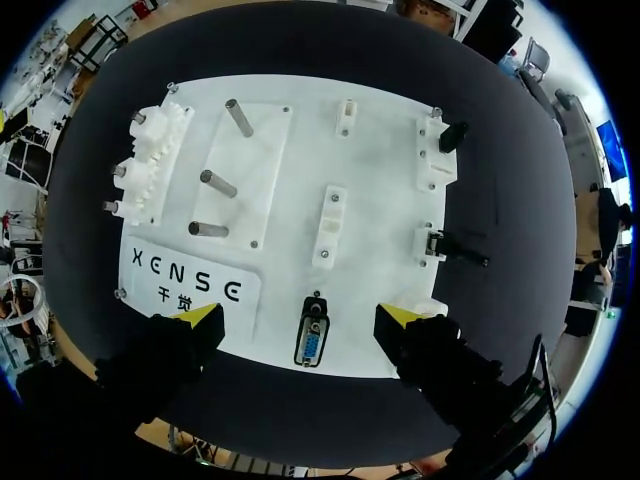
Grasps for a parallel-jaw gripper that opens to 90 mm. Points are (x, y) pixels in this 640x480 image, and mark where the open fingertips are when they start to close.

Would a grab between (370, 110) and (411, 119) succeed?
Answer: No

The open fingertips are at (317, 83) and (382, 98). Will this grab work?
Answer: No

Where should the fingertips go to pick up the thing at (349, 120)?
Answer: [[324, 114], [367, 123]]

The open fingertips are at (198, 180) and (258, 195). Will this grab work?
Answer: Yes

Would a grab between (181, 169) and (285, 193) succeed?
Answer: Yes

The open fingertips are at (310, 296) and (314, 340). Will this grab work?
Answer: No

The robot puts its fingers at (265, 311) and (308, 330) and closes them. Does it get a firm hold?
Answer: No

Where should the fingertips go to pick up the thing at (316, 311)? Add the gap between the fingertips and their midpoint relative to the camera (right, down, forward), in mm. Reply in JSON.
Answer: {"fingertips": [[282, 317], [339, 328]], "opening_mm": 39, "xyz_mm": [2, 60, 133]}

